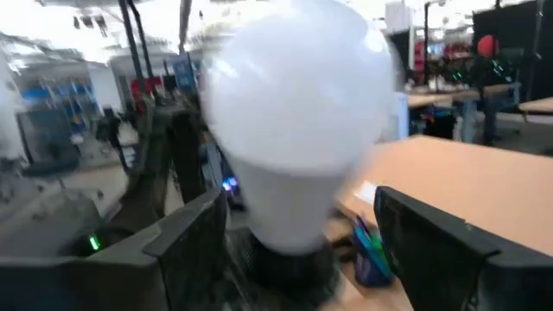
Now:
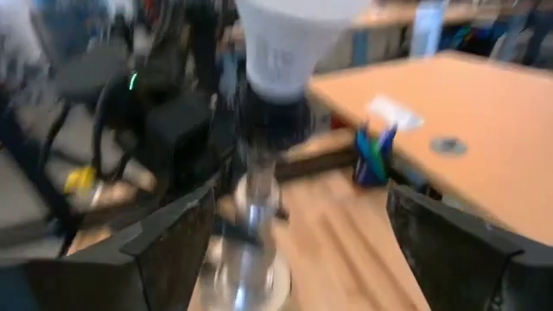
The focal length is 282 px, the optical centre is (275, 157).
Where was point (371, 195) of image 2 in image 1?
[378, 297]
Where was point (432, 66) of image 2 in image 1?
[410, 149]
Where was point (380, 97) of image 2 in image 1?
[367, 182]
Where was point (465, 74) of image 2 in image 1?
[442, 156]
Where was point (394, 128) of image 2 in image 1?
hidden
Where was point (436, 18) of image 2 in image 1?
[402, 106]
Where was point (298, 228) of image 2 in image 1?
out of view
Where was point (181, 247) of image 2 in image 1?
on the gripper
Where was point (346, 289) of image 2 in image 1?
out of view
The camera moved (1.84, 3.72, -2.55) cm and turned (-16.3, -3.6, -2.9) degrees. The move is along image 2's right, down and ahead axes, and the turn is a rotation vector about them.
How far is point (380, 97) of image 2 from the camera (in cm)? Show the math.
Same point in image 1: (367, 182)
Lens distortion: small
Without the rotation = (367, 182) rotated by (16.3, 3.6, 2.9) degrees = (389, 106)
Shift in x = 389 − 380 = 9 px, too small to triangulate
Estimated depth ≈ 88.9 cm
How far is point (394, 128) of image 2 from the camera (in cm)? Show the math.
Same point in image 1: hidden, so can't triangulate
Estimated depth ≈ 60.0 cm
